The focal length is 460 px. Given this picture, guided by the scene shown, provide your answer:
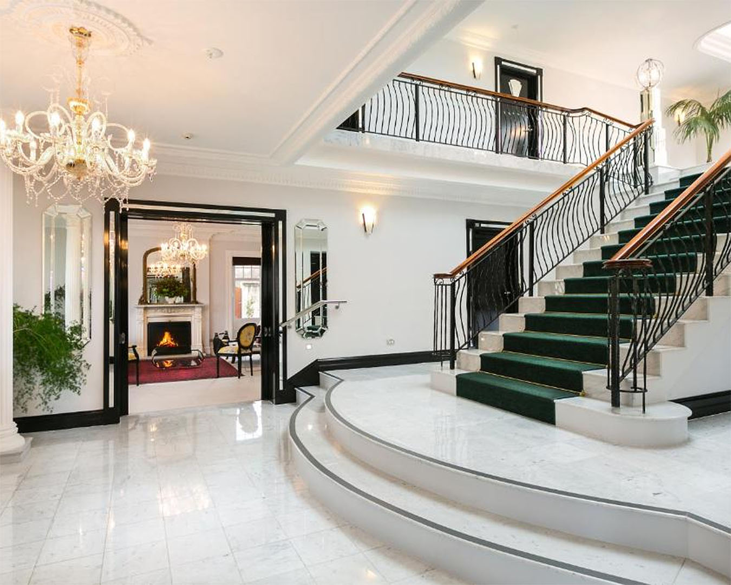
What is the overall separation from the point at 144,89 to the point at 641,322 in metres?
4.37

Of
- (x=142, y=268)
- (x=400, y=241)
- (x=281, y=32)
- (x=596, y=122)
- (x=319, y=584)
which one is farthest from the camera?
(x=142, y=268)

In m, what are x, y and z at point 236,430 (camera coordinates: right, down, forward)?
(-1.41, 1.51, 5.03)

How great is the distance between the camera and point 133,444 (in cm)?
458

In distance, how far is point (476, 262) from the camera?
5.40 m

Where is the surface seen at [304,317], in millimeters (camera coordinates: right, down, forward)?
(-830, 336, 6293)

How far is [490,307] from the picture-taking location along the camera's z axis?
335 inches

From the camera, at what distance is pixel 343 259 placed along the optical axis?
6570 mm

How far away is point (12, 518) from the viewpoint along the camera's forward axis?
311 cm

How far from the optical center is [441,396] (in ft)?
15.6

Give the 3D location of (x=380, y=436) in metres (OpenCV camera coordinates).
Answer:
(0.12, 1.08, 3.46)

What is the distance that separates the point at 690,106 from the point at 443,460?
11299 millimetres

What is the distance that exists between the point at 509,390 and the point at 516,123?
6.51m

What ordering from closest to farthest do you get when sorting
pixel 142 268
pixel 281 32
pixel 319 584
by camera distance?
pixel 319 584, pixel 281 32, pixel 142 268

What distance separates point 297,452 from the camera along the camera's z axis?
3908mm

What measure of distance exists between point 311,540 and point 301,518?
30 cm

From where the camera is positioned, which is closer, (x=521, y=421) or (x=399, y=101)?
(x=521, y=421)

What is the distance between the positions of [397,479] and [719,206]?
14.4ft

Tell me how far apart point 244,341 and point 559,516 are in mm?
7188

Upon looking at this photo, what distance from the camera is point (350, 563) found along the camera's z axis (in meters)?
2.56

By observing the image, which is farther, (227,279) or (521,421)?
(227,279)

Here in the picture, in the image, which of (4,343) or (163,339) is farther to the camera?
(163,339)

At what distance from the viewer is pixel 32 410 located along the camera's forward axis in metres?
4.96
